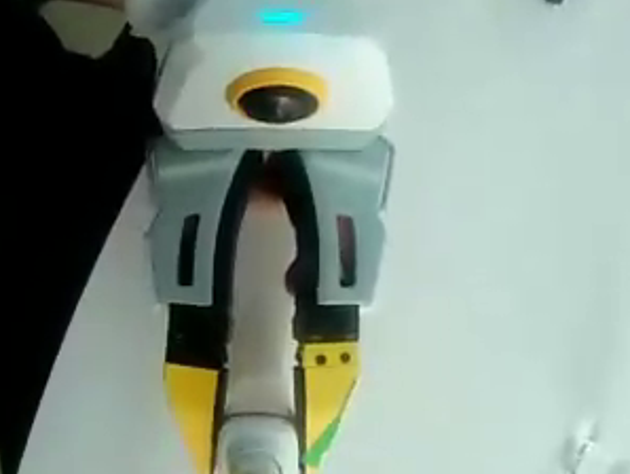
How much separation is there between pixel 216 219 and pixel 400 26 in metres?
0.194

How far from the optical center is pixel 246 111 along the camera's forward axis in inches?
4.76

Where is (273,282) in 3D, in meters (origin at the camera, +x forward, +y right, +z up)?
(0.240, -0.022, -0.024)

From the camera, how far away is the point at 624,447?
0.260 metres

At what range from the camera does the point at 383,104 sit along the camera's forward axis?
0.435ft

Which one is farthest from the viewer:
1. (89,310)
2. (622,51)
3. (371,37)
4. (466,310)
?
(622,51)

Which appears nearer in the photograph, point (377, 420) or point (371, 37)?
point (371, 37)

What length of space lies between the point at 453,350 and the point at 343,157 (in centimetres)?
14.3

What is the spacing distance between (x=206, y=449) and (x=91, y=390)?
113 millimetres

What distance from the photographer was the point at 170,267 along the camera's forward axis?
0.514 ft

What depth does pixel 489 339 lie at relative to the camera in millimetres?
253

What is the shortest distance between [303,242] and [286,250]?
7.6cm

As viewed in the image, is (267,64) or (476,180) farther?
(476,180)

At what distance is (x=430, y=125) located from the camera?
0.862ft

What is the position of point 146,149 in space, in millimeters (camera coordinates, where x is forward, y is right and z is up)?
(171, -67, 36)

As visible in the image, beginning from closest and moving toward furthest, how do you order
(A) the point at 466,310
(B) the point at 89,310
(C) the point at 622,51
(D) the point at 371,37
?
1. (D) the point at 371,37
2. (B) the point at 89,310
3. (A) the point at 466,310
4. (C) the point at 622,51

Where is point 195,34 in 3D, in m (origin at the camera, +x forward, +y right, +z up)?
(0.101, -0.028, 0.051)

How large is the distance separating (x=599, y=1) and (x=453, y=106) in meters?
0.219

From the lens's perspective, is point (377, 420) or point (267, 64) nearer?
point (267, 64)

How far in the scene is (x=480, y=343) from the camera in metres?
0.252

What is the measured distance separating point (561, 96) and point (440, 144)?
11.5 cm

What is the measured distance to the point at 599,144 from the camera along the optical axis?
0.280 meters

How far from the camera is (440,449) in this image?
0.242 m
